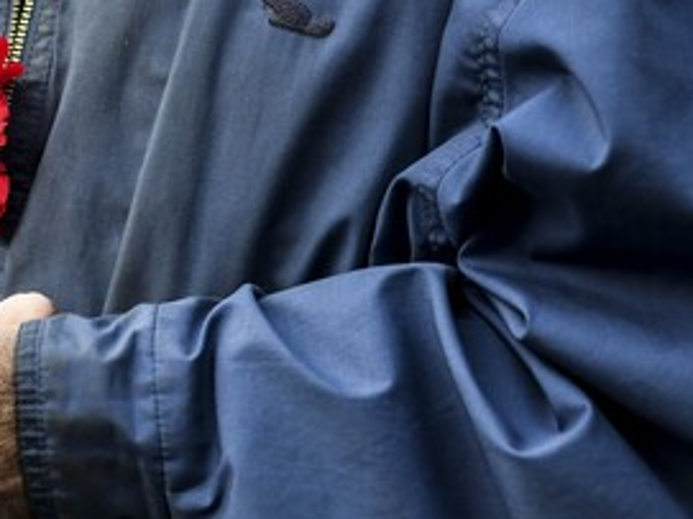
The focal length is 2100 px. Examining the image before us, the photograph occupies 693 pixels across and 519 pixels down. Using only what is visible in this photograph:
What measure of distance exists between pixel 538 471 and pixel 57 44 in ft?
1.83

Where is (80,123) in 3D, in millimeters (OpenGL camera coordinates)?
(-214, 109, -1687)

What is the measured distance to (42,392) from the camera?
154cm

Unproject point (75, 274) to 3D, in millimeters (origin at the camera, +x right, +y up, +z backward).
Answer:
(-220, -12, -1696)

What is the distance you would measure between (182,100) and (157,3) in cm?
10

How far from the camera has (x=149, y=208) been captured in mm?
1628

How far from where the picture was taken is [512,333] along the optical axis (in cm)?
150

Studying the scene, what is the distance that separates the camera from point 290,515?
149 centimetres

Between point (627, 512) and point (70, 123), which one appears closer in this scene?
point (627, 512)

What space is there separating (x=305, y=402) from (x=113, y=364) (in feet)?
0.49

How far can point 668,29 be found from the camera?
1.47 m

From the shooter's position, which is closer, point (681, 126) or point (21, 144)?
point (681, 126)

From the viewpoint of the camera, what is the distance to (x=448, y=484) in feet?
4.90

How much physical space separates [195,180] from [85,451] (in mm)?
230

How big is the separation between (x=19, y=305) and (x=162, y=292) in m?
0.11

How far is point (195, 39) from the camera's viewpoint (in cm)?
160

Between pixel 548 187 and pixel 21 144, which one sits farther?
pixel 21 144

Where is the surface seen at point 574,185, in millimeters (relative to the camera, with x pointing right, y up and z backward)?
(155, 50, -1443)

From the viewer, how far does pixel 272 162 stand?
1581 mm

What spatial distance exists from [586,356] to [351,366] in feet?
0.55

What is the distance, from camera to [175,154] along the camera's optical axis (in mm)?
1609
